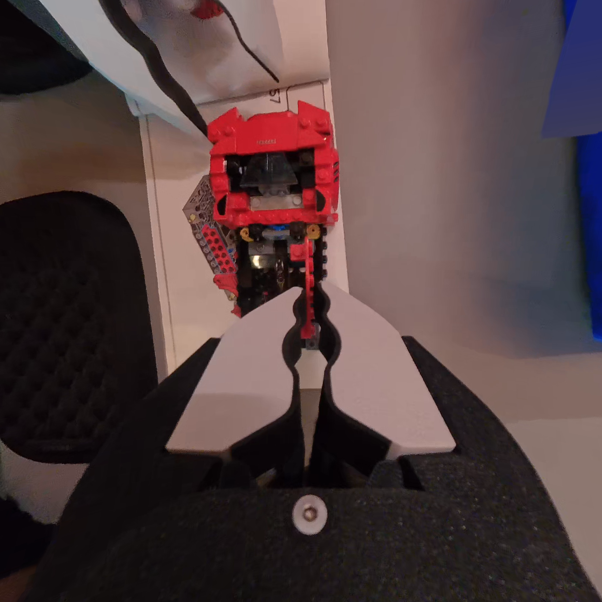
farther from lens, pixel (62, 174) or pixel (310, 11): pixel (62, 174)
farther from lens, pixel (230, 176) or pixel (290, 330): pixel (230, 176)
farther from lens, pixel (97, 84) or pixel (355, 52): pixel (97, 84)
pixel (301, 179) depth: 0.162 m
pixel (290, 330) / pixel (355, 52) distance: 0.176 m
real distance pixel (97, 84) to pixel (301, 179): 0.167 m
